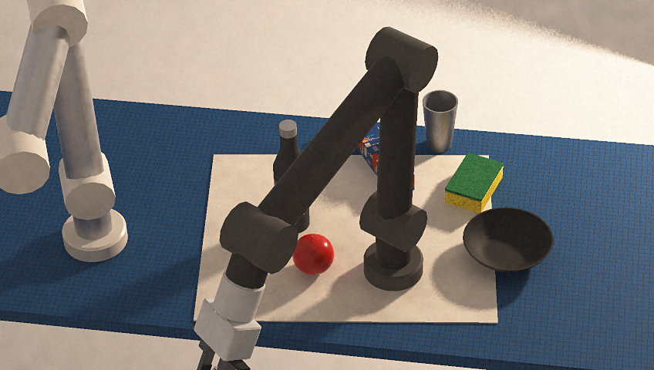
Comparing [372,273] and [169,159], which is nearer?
[372,273]

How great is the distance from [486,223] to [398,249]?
21.3 cm

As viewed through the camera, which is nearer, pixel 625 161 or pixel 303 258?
pixel 303 258

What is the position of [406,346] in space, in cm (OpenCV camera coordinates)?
(13.2, 27.0, 287.3)

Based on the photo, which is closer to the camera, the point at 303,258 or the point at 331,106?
the point at 303,258

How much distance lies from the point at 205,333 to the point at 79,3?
22.00 inches

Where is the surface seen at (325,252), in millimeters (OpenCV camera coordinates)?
(-2, 116, 2958)

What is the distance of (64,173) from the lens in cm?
296.4

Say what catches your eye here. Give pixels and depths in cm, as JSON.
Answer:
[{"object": "bowl", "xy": [507, 239], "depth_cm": 304.4}]

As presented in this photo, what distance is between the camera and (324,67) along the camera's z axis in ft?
14.35

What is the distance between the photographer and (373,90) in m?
2.63

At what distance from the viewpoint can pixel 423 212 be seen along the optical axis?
2894 mm

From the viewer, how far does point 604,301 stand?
115.60 inches

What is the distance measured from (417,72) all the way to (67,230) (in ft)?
2.48

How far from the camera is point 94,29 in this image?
14.807 ft

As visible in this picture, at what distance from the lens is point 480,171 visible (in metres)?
3.13

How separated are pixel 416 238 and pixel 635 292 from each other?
39.0 centimetres

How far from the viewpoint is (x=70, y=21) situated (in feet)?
8.82
